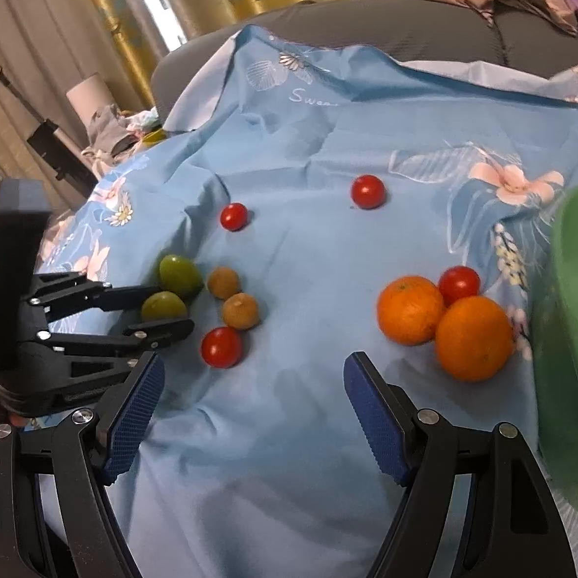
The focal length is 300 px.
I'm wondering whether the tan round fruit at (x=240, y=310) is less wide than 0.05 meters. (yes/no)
yes
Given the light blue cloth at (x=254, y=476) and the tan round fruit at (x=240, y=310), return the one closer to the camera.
I'd say the light blue cloth.
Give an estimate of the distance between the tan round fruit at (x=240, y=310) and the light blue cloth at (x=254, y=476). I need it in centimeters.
Looks like 11 centimeters.
